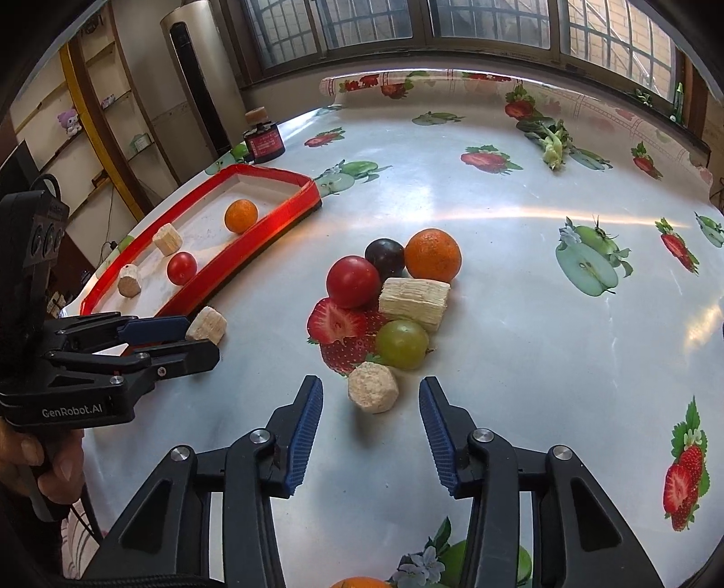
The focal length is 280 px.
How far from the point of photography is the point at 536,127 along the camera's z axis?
0.30 metres

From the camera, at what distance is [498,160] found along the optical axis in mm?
272

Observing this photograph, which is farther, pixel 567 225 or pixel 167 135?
pixel 167 135

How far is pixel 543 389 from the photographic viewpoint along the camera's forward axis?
126 mm

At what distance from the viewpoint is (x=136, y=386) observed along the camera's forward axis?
9.4cm

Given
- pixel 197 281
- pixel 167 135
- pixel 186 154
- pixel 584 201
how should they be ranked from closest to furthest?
pixel 197 281, pixel 584 201, pixel 167 135, pixel 186 154

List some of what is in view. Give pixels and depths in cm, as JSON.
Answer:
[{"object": "pale hexagonal block", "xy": [373, 387], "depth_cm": 12.7}, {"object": "dark plum", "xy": [385, 258], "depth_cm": 17.3}, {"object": "rectangular pale block", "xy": [414, 296], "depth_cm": 14.7}, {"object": "orange", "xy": [433, 253], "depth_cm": 15.9}, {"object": "red tomato", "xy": [353, 281], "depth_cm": 16.3}, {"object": "green grape", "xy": [402, 343], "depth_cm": 13.7}]

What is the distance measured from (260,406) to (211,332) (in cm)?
6.3

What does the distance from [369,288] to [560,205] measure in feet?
0.70

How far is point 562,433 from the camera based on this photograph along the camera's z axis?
0.361ft

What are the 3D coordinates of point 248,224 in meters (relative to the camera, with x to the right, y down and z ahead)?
(-0.119, -0.086, 0.248)

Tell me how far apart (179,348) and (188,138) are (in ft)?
7.34

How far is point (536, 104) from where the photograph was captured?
336mm

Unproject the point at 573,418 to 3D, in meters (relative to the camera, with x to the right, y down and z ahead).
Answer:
(0.111, 0.058, 0.112)

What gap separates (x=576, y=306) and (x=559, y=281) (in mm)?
23

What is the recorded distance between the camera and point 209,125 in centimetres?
133.4

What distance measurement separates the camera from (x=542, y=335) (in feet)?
0.47

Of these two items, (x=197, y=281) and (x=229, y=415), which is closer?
(x=229, y=415)
